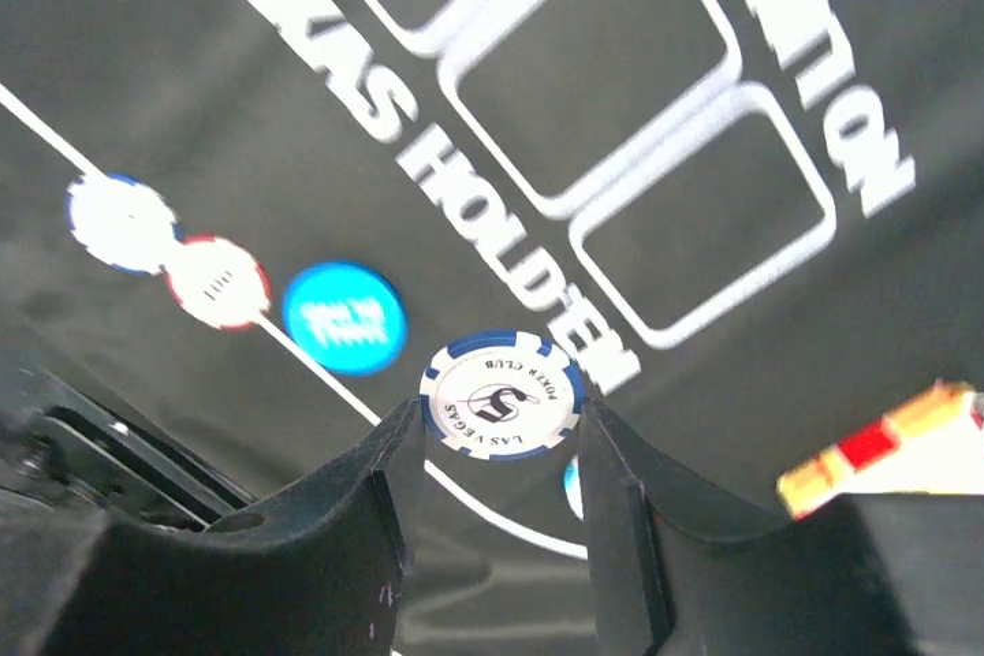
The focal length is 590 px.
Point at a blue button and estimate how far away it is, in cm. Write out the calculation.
Position in the image: (343, 313)
Edges: (302, 273), (392, 363)
Span in the image = √((392 − 302)² + (363 − 273)²) = 127 px
True span ≈ 5.4 cm
Depth = focal length × true span / span in the image = 590 × 5.4 / 127 = 25.1 cm
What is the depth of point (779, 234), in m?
0.247
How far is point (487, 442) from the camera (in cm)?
15.1
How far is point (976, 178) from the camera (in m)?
0.238
